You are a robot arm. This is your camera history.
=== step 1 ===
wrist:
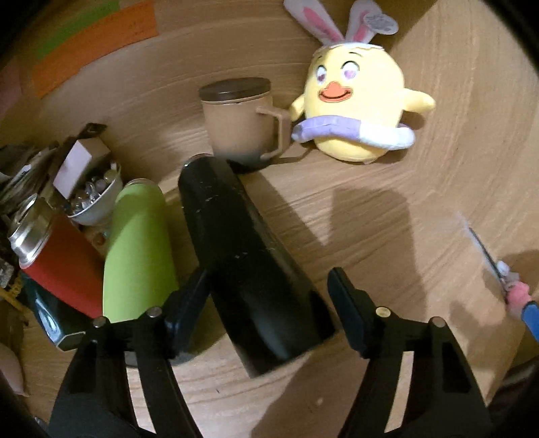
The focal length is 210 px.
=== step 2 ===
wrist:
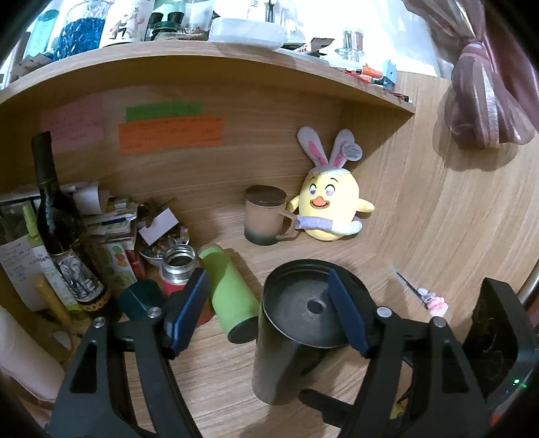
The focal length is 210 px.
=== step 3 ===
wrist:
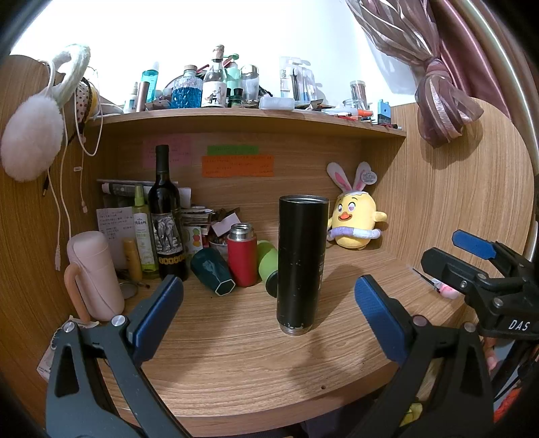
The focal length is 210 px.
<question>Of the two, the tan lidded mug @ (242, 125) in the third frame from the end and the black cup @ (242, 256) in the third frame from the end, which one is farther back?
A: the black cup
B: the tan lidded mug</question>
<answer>B: the tan lidded mug</answer>
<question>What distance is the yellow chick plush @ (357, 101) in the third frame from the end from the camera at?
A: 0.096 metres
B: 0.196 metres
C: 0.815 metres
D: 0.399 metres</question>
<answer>B: 0.196 metres</answer>
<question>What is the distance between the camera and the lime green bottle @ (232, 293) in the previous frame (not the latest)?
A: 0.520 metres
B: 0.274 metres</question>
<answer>B: 0.274 metres</answer>
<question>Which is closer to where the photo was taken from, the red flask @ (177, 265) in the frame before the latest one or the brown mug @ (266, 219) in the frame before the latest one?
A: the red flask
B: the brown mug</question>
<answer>A: the red flask</answer>
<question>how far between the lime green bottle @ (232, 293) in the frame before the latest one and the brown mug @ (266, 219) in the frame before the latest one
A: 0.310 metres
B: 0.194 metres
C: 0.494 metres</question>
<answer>B: 0.194 metres</answer>
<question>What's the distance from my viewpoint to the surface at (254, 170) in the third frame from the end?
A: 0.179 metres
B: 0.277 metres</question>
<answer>B: 0.277 metres</answer>
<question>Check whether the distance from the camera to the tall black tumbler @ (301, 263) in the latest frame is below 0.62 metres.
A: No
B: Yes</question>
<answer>B: Yes</answer>
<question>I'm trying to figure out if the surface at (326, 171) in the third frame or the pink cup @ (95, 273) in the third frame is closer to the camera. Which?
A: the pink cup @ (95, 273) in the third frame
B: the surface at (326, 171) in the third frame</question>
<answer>A: the pink cup @ (95, 273) in the third frame</answer>
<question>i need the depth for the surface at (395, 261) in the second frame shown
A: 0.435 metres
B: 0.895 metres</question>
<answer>A: 0.435 metres</answer>
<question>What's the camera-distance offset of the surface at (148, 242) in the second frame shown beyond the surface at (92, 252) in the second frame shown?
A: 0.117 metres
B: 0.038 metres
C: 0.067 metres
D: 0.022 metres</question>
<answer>A: 0.117 metres</answer>
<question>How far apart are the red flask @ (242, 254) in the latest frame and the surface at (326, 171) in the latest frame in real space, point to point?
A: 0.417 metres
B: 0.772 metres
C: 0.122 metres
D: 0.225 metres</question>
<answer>A: 0.417 metres</answer>
